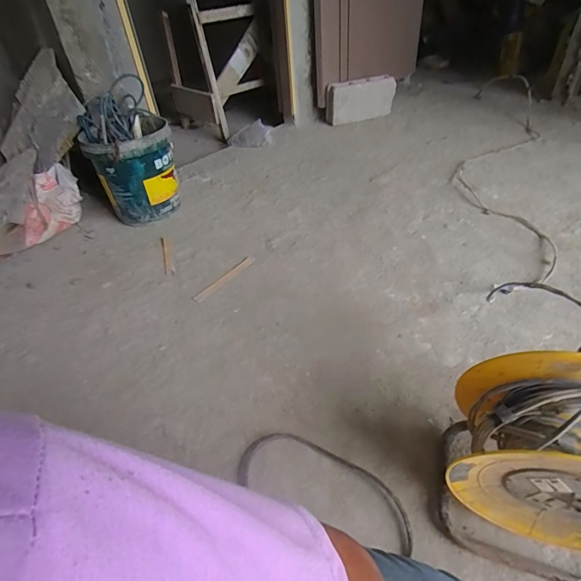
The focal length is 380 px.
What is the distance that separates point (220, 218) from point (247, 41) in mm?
1501

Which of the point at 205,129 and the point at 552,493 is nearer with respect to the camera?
the point at 552,493

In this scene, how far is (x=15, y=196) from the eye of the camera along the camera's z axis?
1.429m

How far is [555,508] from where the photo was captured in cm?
52.2

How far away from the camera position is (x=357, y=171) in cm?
172.7

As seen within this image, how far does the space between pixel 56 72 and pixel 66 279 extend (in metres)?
0.830

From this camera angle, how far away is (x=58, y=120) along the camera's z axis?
1410 millimetres

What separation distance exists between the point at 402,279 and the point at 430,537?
65.7 cm

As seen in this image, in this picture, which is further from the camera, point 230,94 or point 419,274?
point 230,94

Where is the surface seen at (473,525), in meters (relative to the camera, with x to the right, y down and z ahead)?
(0.298, 0.381, 0.611)

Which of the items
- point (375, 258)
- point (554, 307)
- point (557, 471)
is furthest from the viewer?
point (375, 258)

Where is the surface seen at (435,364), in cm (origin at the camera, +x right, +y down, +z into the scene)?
(33.6, 17.1, 87.1)

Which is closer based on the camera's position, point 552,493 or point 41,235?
point 552,493

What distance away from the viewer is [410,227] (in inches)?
50.90

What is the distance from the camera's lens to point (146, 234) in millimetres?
1446

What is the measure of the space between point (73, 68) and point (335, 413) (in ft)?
5.235

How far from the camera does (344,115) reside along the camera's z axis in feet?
7.453

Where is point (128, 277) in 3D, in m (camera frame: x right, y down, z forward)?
(-0.535, -0.042, 1.242)

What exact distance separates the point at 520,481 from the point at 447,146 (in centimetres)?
173.2

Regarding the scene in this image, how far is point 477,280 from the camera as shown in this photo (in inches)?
41.81

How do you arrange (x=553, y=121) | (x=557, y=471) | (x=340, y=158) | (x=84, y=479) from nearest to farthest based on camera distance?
(x=84, y=479)
(x=557, y=471)
(x=340, y=158)
(x=553, y=121)

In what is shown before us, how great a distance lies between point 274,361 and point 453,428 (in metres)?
0.406

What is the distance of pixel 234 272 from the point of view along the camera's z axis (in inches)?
46.91
